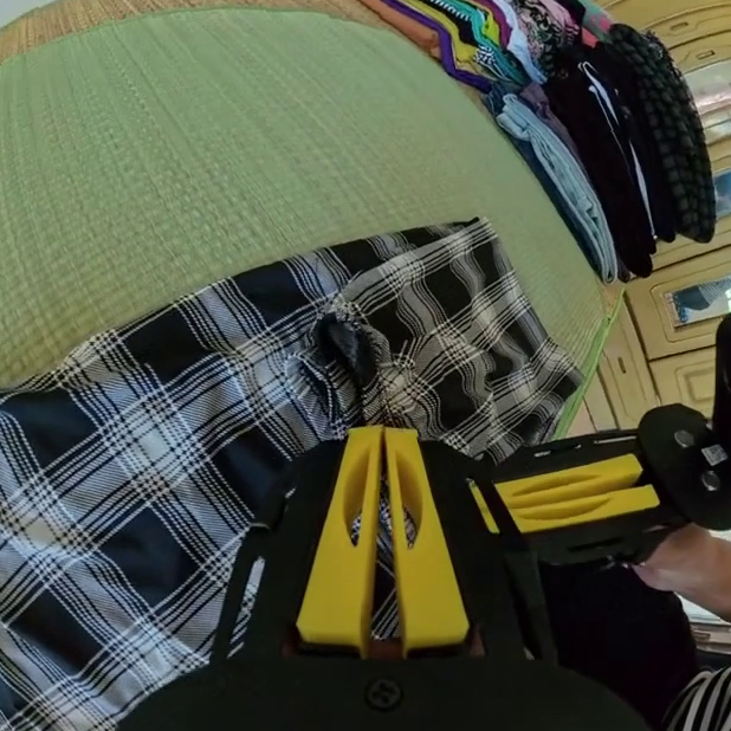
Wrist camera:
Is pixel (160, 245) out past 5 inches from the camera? Yes.
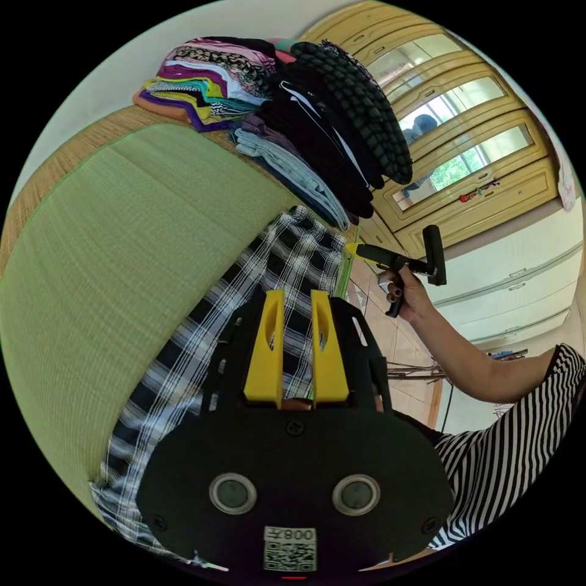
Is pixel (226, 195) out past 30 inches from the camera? No.
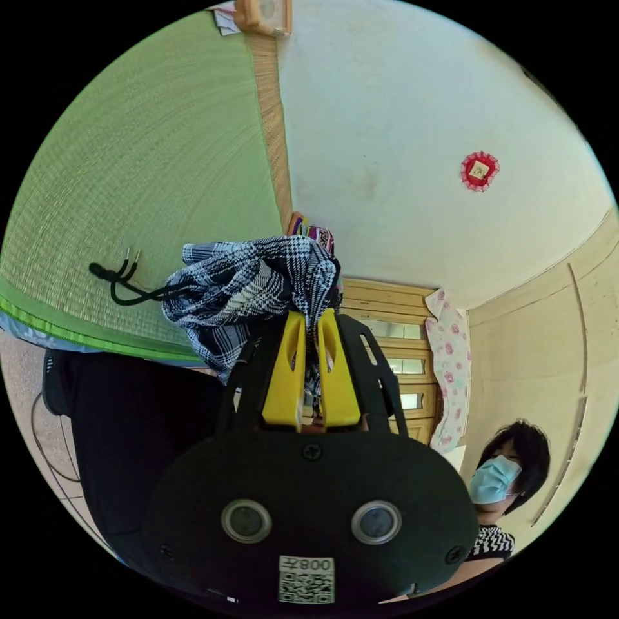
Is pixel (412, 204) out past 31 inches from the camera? Yes.
